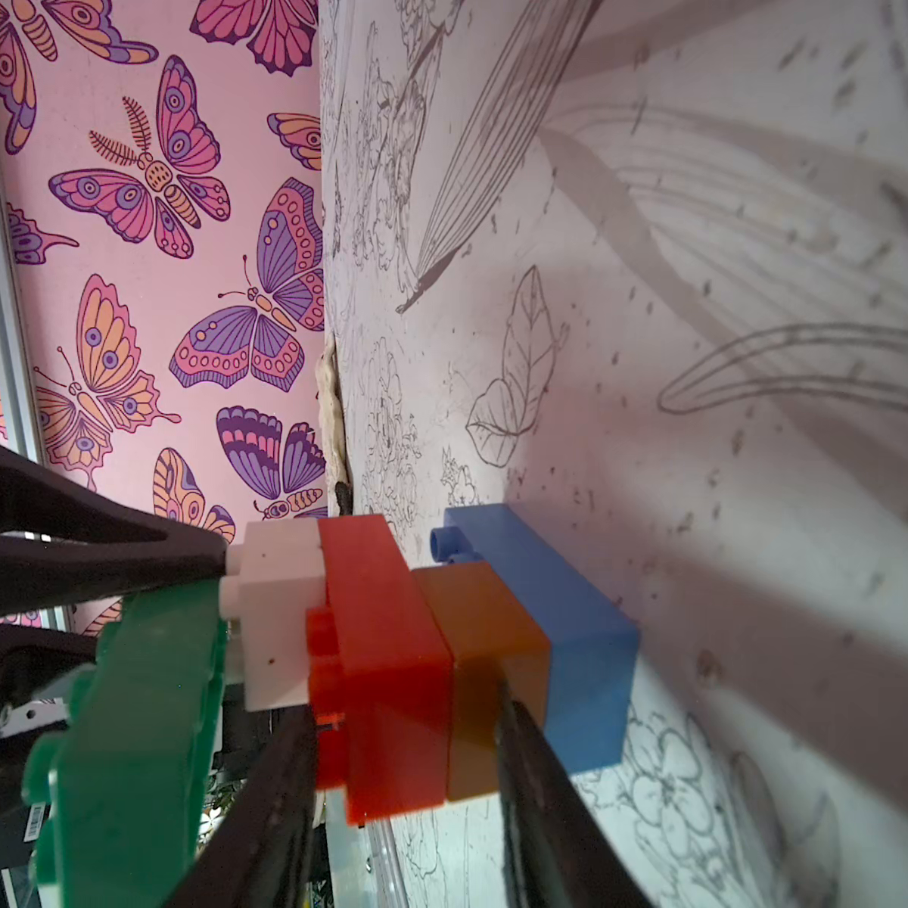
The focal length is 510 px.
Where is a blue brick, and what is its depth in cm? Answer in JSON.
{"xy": [592, 635], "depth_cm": 9.8}
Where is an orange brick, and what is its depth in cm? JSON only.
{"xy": [496, 641], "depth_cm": 9.7}
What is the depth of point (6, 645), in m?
0.150
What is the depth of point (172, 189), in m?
0.640
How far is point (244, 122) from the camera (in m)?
0.640
